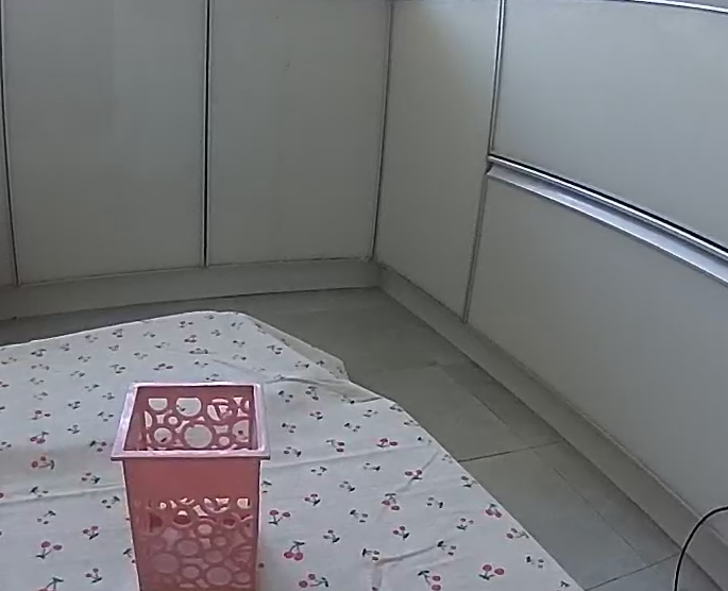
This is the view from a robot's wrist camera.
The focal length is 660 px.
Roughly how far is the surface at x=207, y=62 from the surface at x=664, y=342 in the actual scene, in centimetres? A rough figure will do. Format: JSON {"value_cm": 97}
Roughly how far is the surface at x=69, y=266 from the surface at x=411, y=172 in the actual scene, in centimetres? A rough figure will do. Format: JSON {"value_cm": 74}
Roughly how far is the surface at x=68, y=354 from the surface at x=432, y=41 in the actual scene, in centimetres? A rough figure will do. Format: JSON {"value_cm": 99}
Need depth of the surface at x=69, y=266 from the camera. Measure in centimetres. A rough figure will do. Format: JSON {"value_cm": 126}
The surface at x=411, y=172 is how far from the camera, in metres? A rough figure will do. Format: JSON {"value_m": 1.39}
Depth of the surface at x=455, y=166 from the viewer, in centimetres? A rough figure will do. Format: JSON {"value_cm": 125}
